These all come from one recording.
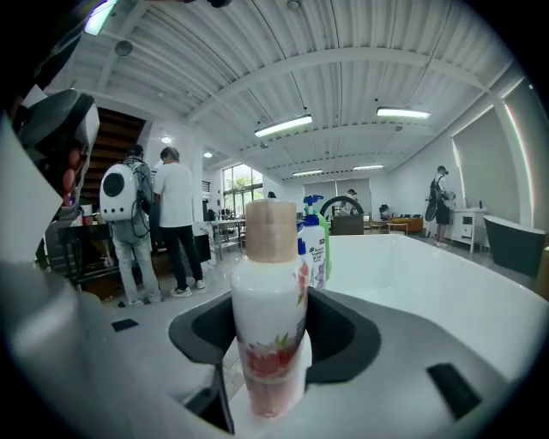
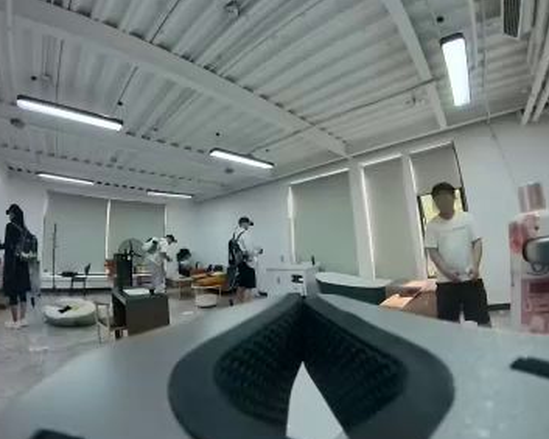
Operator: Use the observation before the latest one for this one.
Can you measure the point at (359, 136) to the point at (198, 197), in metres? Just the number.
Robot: 4.02
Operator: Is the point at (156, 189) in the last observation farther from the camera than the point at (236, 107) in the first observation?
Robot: Yes.
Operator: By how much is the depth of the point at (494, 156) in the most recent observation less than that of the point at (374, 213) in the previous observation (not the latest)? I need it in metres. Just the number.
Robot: 1.71
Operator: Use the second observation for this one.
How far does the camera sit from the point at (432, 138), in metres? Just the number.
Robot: 2.98
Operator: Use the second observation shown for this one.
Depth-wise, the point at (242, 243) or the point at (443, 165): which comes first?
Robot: point at (443, 165)
